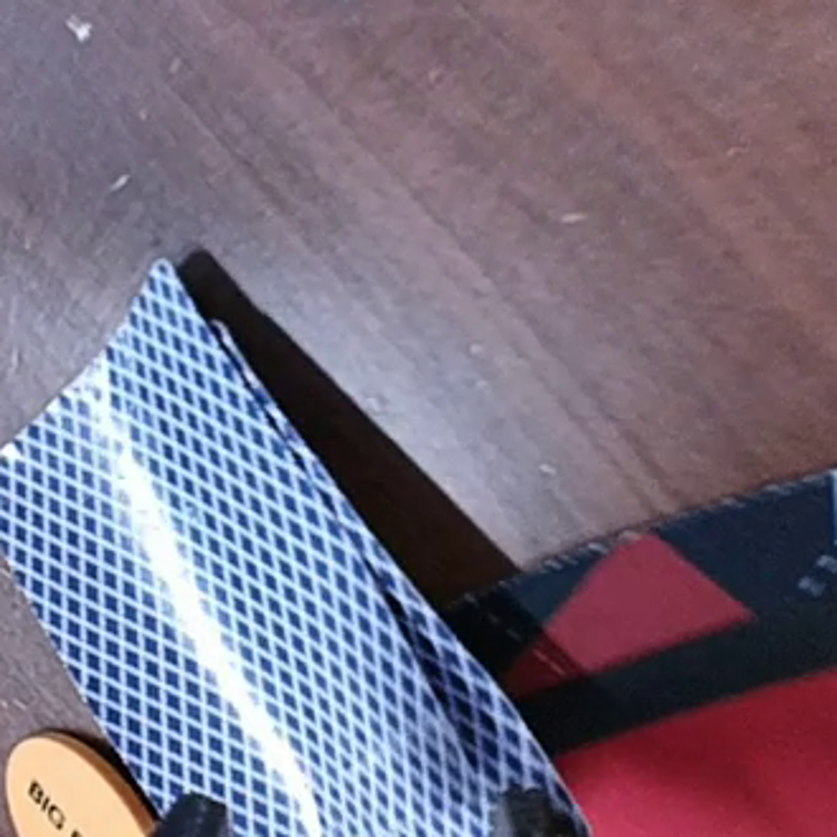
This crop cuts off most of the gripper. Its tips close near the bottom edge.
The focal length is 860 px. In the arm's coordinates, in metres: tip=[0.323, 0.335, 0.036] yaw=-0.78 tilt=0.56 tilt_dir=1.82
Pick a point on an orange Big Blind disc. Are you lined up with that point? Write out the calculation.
Orange Big Blind disc: pixel (84, 823)
Where the gripper would land: (411, 774)
Gap right in the picture ≈ -0.073 m
Gap up in the picture ≈ -0.040 m
Picture right, in the arm's axes = (cos(yaw), sin(yaw)) = (cos(-0.78), sin(-0.78)) = (0.711, -0.703)
Picture up, in the arm's axes = (-sin(yaw), cos(yaw)) = (0.703, 0.711)
Move = gap right × picture right + gap up × picture up = -0.073 × (0.711, -0.703) + (-0.040) × (0.703, 0.711) = (-0.080, 0.023) m
Goal = tip + move = (0.323, 0.335) + (-0.080, 0.023) = (0.243, 0.358) m
Distance to move = √((-0.080)² + 0.023²) = 0.083 m
Lined up (within 0.02 m)? 0.083 ≥ 0.02, so no
